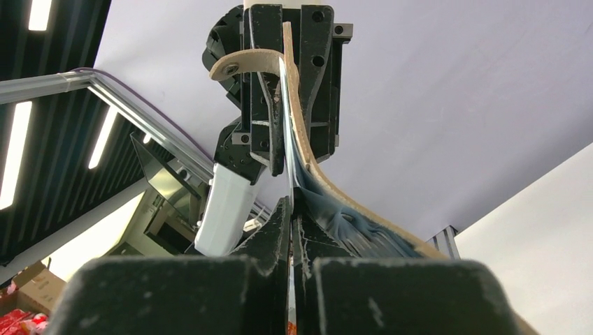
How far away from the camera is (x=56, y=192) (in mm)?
3228

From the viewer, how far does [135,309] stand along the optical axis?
0.03 metres

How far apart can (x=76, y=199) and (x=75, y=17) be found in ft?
7.97

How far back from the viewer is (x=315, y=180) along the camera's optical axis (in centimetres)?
12.3

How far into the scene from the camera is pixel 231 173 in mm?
354

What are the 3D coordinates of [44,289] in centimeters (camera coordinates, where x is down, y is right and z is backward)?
(117.6, -243.7, -291.6)

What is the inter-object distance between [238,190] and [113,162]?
4091mm

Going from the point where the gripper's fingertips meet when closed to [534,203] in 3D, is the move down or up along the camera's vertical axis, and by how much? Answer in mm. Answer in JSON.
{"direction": "down", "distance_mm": 44}

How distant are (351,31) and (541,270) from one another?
0.46m

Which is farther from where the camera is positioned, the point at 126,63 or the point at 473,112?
the point at 126,63

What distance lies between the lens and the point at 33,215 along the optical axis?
3.13 meters

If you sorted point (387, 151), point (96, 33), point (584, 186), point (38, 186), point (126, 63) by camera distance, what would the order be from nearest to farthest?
point (584, 186) → point (387, 151) → point (126, 63) → point (96, 33) → point (38, 186)

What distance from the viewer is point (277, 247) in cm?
8.5

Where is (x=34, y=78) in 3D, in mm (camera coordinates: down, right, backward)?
(-196, -564, -649)

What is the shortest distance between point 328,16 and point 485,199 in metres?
0.62

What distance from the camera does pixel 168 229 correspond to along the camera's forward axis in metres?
5.02

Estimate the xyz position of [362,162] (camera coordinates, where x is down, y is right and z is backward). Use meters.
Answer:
(-0.014, 0.152, -0.682)

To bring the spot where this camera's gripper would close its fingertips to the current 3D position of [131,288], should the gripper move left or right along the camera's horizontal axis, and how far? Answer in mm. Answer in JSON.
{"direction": "left", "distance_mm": 16}

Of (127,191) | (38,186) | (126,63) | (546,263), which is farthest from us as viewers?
(127,191)

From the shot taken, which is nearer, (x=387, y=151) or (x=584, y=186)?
(x=584, y=186)

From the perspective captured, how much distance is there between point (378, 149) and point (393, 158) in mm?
39

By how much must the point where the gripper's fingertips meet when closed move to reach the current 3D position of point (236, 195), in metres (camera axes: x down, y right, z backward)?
(0.017, -0.072, -0.227)

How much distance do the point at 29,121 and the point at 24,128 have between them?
0.07m

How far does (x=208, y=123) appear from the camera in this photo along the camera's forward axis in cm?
74.6

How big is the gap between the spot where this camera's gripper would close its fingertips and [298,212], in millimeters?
30

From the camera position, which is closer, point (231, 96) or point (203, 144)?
point (231, 96)

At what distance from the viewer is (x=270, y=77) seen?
188 millimetres
